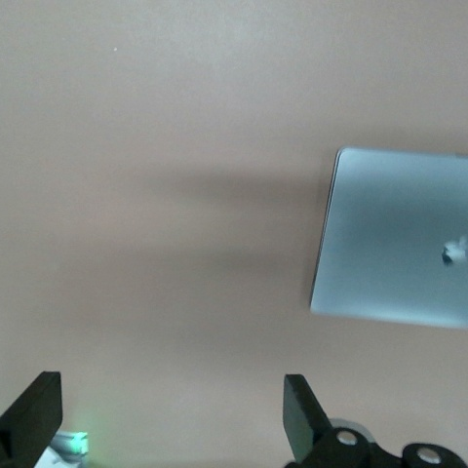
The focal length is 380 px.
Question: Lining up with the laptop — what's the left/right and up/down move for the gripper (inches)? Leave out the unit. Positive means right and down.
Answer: 10.6, -0.7

